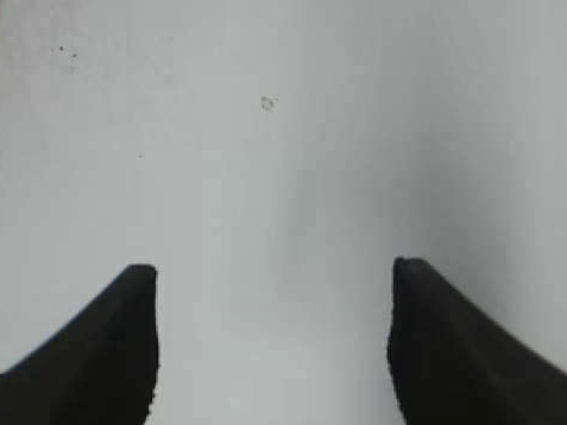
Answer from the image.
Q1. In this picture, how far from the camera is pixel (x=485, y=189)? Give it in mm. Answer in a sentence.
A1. In this image, the depth of pixel (x=485, y=189) is roughly 323 mm.

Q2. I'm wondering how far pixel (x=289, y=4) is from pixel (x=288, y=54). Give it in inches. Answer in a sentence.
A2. distance from pixel (x=288, y=54) to pixel (x=289, y=4) is roughly 1.3 in

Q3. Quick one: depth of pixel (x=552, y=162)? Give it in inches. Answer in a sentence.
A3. The z-distance from the camera to pixel (x=552, y=162) is 12.7 in.

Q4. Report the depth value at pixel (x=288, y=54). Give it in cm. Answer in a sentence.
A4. The estimated depth of pixel (x=288, y=54) from the camera is 34.3 cm.

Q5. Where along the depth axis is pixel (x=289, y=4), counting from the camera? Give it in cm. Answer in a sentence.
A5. From the lens, pixel (x=289, y=4) is about 34.8 cm away.

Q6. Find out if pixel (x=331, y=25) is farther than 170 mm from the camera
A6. Yes.

